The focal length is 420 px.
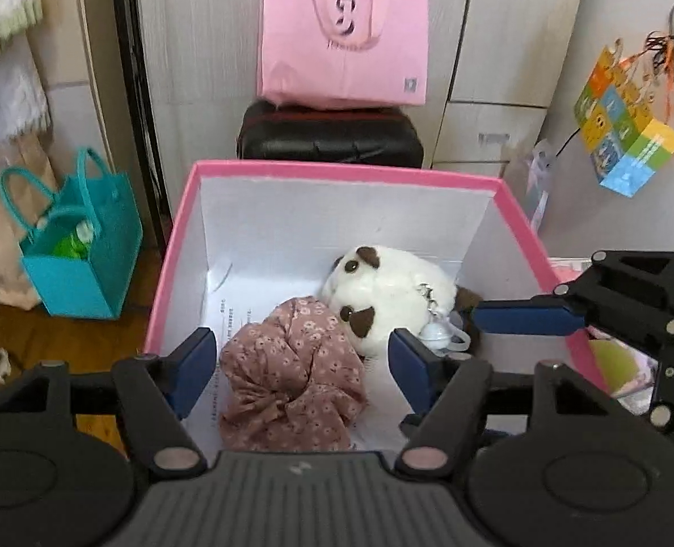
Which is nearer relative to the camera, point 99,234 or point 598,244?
point 99,234

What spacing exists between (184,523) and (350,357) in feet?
0.66

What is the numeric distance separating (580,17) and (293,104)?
81.4cm

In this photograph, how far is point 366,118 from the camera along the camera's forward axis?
78.7 centimetres

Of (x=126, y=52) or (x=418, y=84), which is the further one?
(x=418, y=84)

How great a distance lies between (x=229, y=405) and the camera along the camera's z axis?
0.752 ft

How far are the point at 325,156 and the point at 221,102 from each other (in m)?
0.30

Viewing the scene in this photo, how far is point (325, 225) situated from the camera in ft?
0.93

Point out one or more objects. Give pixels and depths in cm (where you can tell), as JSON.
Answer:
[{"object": "pink floral cloth", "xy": [293, 376], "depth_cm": 23.6}, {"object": "black suitcase", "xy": [330, 143], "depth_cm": 74.5}, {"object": "pink tote bag", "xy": [341, 44], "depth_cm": 68.9}, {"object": "pink box", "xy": [344, 169], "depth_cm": 25.4}, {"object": "teal bag", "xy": [80, 251]}]

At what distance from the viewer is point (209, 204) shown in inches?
10.31

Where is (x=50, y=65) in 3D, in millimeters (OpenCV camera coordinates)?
(-683, -492, 753)

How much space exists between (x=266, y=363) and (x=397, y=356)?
11.2 cm

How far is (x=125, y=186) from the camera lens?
2.841 feet

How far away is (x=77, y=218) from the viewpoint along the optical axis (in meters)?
0.80

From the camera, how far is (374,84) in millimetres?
729

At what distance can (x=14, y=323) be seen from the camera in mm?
949

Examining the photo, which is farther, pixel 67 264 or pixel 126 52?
pixel 67 264

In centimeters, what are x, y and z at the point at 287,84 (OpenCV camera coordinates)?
(-8.4, -33.8, 70.1)
